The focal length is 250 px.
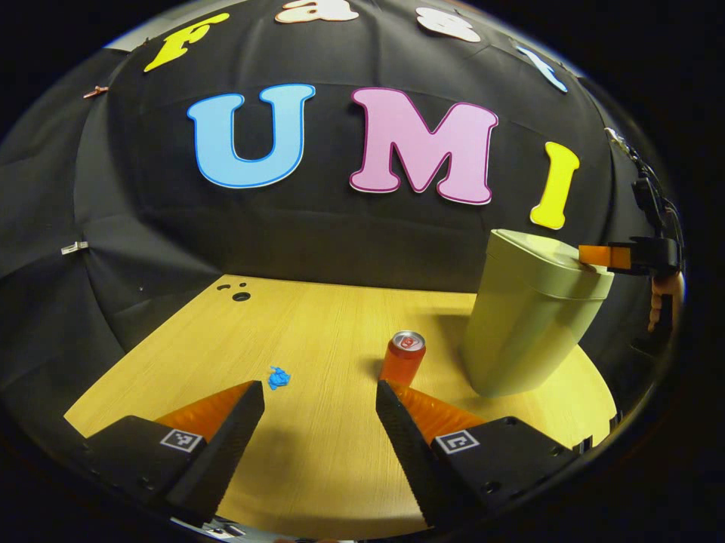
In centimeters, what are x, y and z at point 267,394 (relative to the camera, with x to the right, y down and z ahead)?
(-14.6, 23.1, 32.5)

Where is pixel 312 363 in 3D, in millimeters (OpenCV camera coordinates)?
(-89, 197, 414)

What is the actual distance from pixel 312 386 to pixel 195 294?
1.883 ft

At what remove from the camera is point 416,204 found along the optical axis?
548 millimetres

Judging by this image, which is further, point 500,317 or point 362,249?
point 362,249

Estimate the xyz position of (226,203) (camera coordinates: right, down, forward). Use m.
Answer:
(-0.337, -0.204, 0.524)

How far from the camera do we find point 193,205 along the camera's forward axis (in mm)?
513

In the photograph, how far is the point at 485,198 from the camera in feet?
1.711

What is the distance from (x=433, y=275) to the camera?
658 millimetres

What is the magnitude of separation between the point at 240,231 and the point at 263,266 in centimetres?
13.5

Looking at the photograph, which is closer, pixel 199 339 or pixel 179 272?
pixel 199 339

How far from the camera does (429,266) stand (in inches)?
25.32

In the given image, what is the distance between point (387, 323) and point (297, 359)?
0.238 meters

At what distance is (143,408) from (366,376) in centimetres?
40.8

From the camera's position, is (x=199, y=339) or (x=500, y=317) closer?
(x=500, y=317)

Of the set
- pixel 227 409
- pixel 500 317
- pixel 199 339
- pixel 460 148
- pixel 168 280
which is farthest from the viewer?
pixel 168 280

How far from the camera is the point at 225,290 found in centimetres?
61.7

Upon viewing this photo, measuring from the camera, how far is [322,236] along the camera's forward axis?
1.953 feet

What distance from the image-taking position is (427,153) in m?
0.485

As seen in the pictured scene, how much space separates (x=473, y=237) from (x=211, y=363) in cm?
67.4

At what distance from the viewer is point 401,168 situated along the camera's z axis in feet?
1.659

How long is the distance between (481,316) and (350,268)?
1.212ft

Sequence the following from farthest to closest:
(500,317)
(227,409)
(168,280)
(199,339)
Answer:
1. (168,280)
2. (199,339)
3. (500,317)
4. (227,409)
